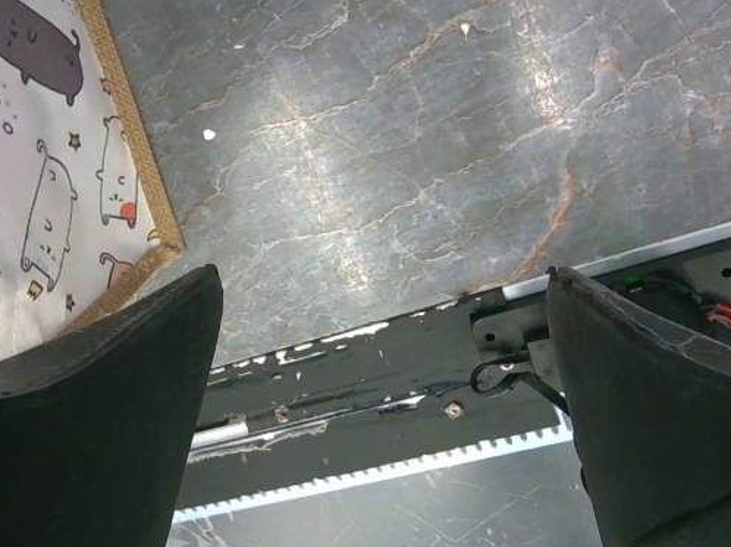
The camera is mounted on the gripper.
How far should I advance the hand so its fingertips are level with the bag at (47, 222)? The forward distance from the fingertips along the gripper's pointing direction to the bag at (47, 222) is 7.9 centimeters.
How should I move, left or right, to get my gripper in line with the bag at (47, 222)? Aligning the TCP with the bag at (47, 222) requires a shift to the left.
